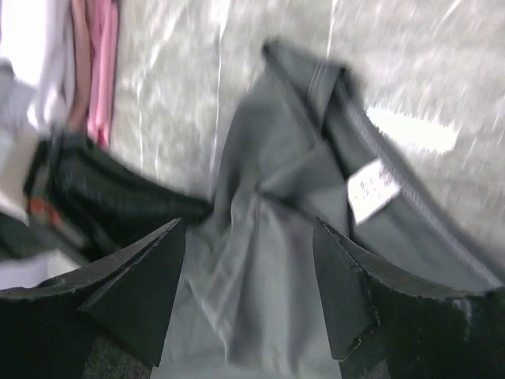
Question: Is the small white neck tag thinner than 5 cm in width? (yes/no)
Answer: Yes.

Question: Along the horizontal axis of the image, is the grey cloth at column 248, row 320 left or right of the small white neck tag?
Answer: Left.

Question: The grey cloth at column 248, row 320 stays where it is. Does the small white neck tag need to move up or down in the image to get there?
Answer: Down.

